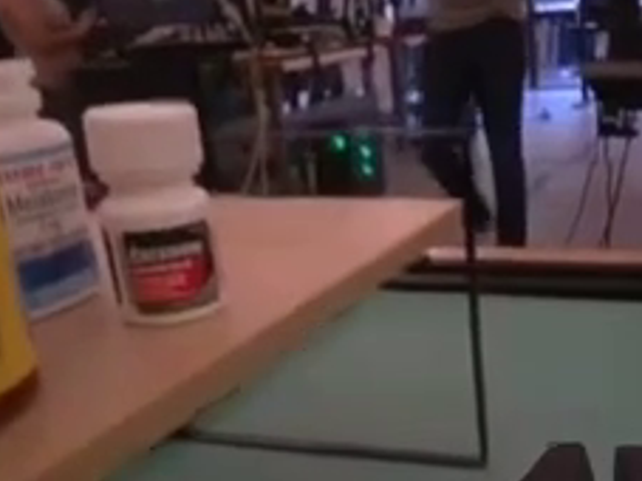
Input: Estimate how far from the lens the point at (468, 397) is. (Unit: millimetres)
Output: ~597mm.
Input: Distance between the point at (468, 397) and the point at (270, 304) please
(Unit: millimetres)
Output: ~290mm.
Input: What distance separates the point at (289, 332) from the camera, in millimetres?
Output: ~330mm.
